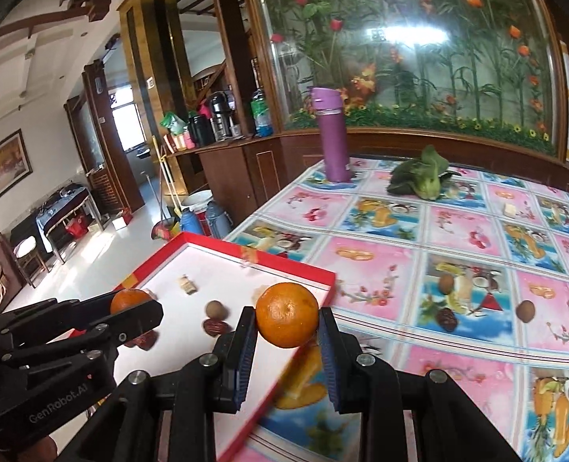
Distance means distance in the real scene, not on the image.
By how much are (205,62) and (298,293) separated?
19.237ft

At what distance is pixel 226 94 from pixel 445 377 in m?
2.005

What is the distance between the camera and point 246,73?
1.401 metres

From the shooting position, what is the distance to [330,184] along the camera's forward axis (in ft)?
1.801

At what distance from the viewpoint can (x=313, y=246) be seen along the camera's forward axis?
0.360 m

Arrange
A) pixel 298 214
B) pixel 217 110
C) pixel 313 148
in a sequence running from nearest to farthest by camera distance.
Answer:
pixel 298 214, pixel 313 148, pixel 217 110

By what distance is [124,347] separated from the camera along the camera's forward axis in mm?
224

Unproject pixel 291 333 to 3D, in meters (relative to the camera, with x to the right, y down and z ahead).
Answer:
(0.003, 0.047, 0.105)

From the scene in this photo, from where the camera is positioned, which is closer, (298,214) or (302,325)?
(302,325)

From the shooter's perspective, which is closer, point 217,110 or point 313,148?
point 313,148

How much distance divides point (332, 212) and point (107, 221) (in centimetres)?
396.8

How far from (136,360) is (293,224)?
1.055 feet

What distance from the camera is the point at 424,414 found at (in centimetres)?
5.0

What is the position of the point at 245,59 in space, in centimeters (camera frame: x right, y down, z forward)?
(-26.9, -118.7, 136.5)

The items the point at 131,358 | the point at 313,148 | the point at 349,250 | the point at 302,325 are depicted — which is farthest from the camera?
the point at 313,148

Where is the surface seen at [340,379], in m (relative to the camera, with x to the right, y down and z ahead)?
(0.019, 0.049, 0.069)

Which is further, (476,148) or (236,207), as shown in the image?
(236,207)

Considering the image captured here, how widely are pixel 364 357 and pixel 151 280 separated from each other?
341 mm

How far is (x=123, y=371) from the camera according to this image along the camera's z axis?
19.7 cm

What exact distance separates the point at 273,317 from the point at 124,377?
226mm

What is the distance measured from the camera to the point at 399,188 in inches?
17.25

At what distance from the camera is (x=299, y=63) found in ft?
4.007

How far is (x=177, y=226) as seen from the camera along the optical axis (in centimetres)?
216.2
